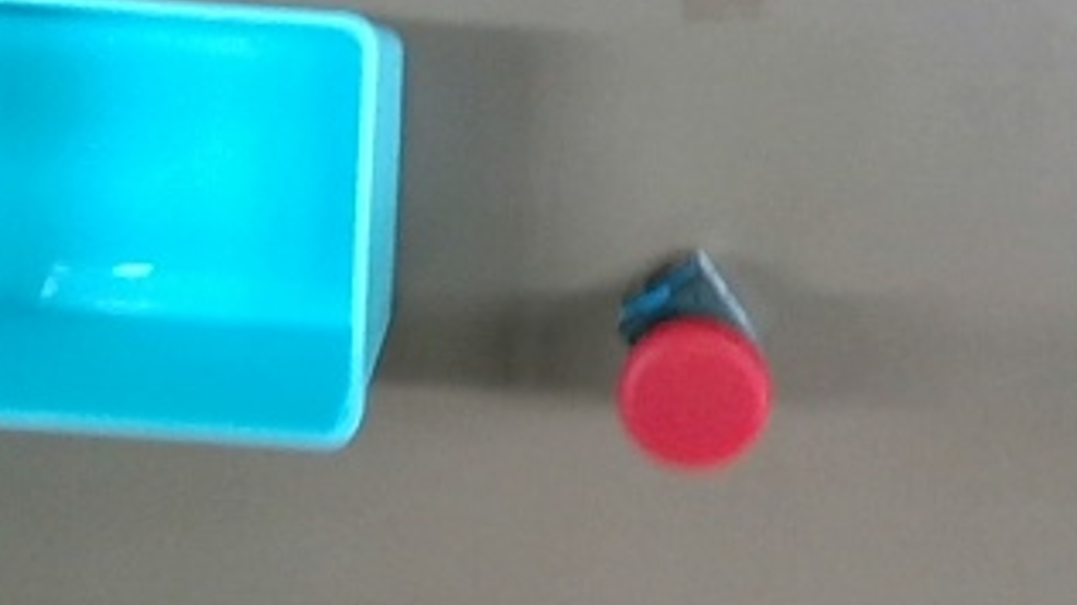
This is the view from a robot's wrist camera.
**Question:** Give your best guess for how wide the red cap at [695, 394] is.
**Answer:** Side to side, the width of the red cap at [695, 394] is about 0.037 m.

